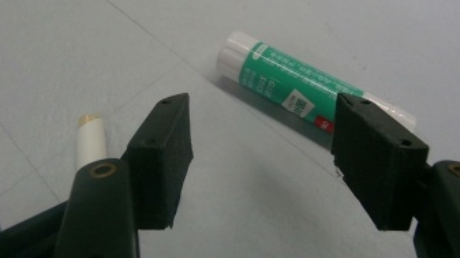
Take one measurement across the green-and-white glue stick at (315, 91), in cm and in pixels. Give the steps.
True span ≈ 2.4 cm
Edge pixels: (303, 118), (325, 72)
Span in pixels = √((325 − 303)² + (118 − 72)²) = 51 px
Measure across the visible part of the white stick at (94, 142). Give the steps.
True span ≈ 1.2 cm
Edge pixels: (77, 142), (105, 142)
Span in pixels = 105 − 77 = 28 px
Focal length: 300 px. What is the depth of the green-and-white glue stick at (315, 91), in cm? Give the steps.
Distance from the camera = focal length × true span ÷ span in pixels = 300 × 2.4 ÷ 51 = 14.1 cm
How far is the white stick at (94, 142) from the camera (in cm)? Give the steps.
Distance from the camera = focal length × true span ÷ span in pixels = 300 × 1.2 ÷ 28 = 12.9 cm
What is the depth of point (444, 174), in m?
0.063
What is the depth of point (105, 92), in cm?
16.1
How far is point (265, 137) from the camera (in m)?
0.151
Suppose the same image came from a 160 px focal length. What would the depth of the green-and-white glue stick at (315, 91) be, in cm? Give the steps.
Distance from the camera = focal length × true span ÷ span in pixels = 160 × 2.4 ÷ 51 = 7.5 cm
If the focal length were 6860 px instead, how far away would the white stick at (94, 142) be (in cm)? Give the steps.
Distance from the camera = focal length × true span ÷ span in pixels = 6860 × 1.2 ÷ 28 = 294.0 cm
